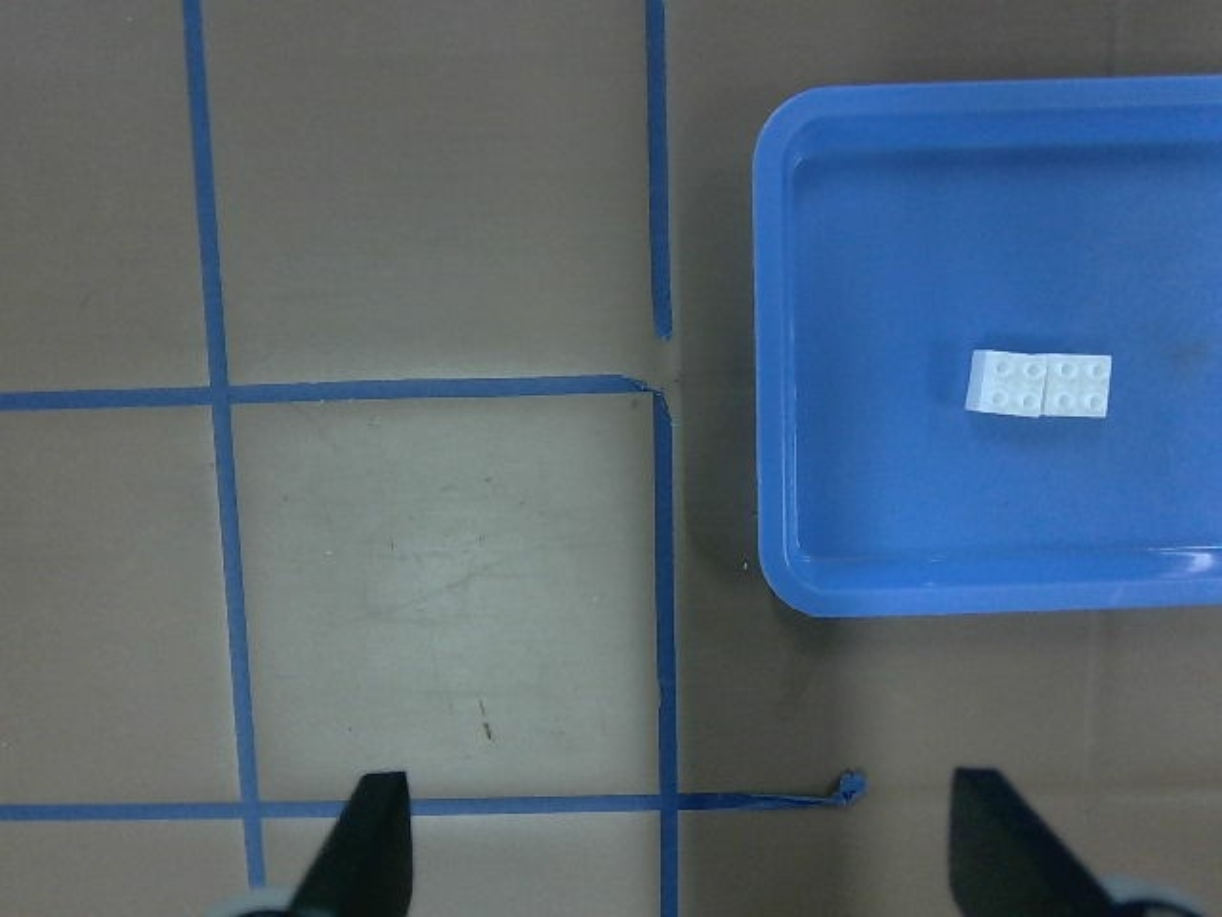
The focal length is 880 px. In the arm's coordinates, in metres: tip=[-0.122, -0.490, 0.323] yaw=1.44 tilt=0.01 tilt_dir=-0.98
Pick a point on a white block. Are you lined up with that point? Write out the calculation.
White block: pixel (1007, 381)
Where the gripper would land: (645, 496)
Error right in the image ≈ 0.187 m
Error up in the image ≈ 0.063 m
Image right, in the arm's axes = (cos(yaw), sin(yaw)) = (cos(1.44), sin(1.44)) = (0.130, 0.991)
Image up, in the arm's axes = (-sin(yaw), cos(yaw)) = (-0.991, 0.130)
Move = error right × image right + error up × image up = 0.187 × (0.130, 0.991) + 0.063 × (-0.991, 0.130) = (-0.038, 0.194) m
Target = tip + move = (-0.122, -0.490) + (-0.038, 0.194) = (-0.160, -0.296) m
Length of the move = √((-0.038)² + 0.194²) = 0.198 m
Lined up (within 0.02 m)? 0.198 ≥ 0.02, so no
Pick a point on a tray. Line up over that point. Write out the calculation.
Tray: pixel (944, 220)
Where the gripper would land: (645, 496)
Error right in the image ≈ 0.159 m
Error up in the image ≈ 0.147 m
Image right, in the arm's axes = (cos(yaw), sin(yaw)) = (cos(1.44), sin(1.44)) = (0.130, 0.991)
Image up, in the arm's axes = (-sin(yaw), cos(yaw)) = (-0.991, 0.130)
Move = error right × image right + error up × image up = 0.159 × (0.130, 0.991) + 0.147 × (-0.991, 0.130) = (-0.125, 0.177) m
Target = tip + move = (-0.122, -0.490) + (-0.125, 0.177) = (-0.247, -0.313) m
Length of the move = √((-0.125)² + 0.177²) = 0.217 m
Lined up before the move (within 0.02 m)? 0.217 ≥ 0.02, so no
